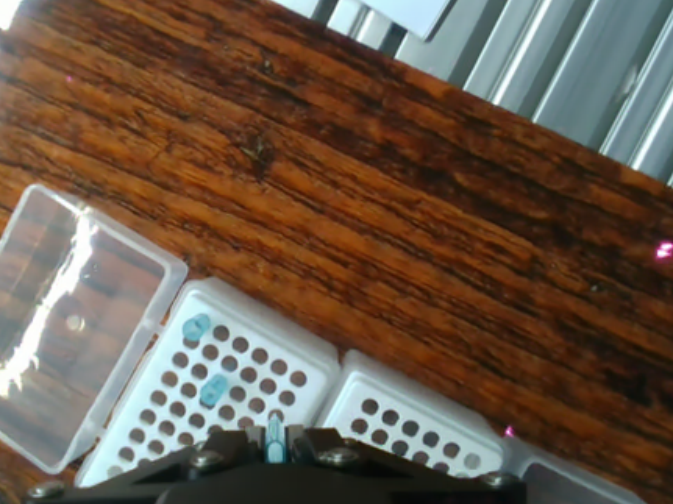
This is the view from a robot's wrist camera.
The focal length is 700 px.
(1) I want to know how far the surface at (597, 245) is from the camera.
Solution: About 0.382 meters
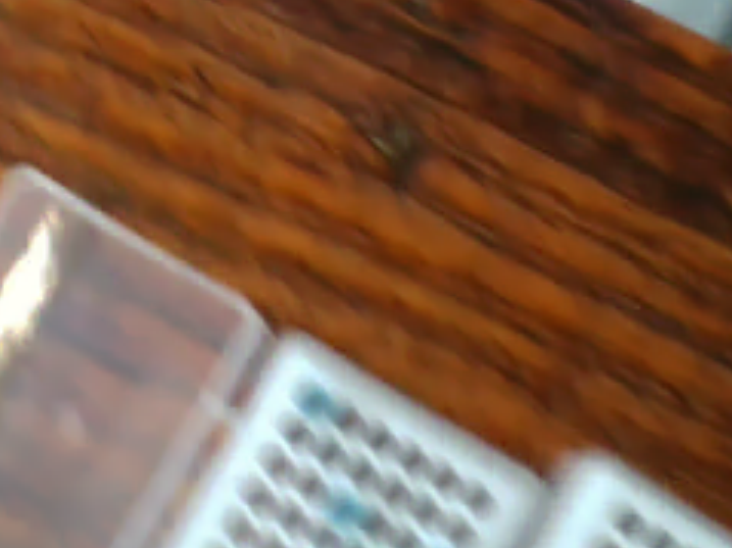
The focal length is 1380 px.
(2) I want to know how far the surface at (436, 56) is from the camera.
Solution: About 0.447 meters
